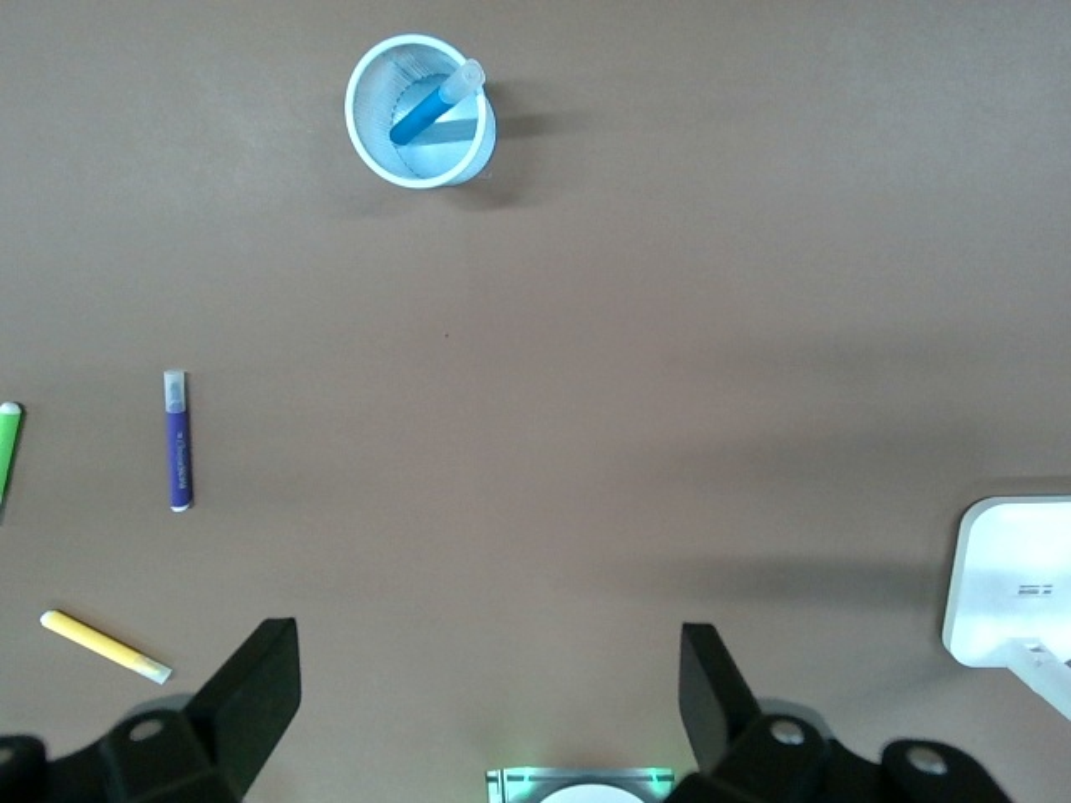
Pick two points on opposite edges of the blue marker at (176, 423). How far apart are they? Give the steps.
Physical size ≈ 13.1 cm
Edge pixels: (173, 370), (182, 510)
Size in pixels = √((182 − 173)² + (510 − 370)²) = 140 px
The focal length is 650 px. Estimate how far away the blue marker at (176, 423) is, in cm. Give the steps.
Distance = focal length × physical size / size in pixels = 650 × 13.1 / 140 = 60.8 cm
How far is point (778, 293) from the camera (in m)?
0.521
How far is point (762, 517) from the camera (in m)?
0.578
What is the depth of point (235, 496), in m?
0.594
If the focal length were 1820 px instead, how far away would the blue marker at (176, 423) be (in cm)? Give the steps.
Distance = focal length × physical size / size in pixels = 1820 × 13.1 / 140 = 170.3 cm
